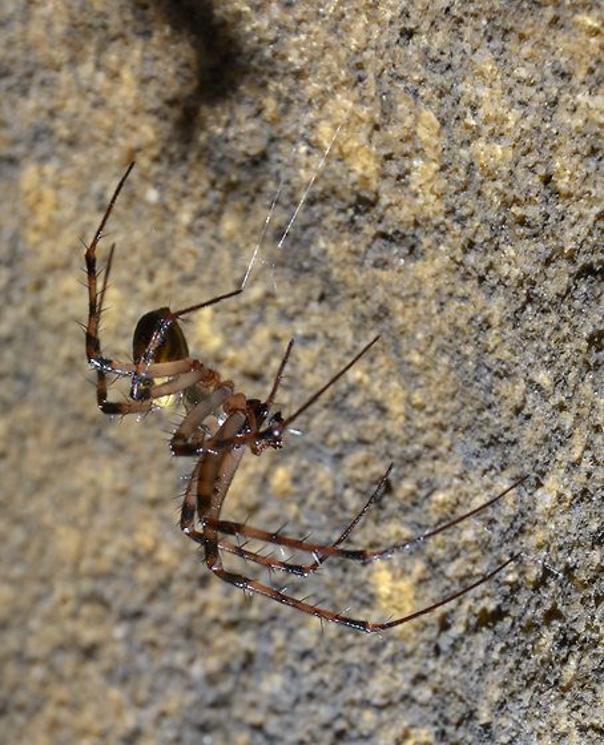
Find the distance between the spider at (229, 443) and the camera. 6.5cm
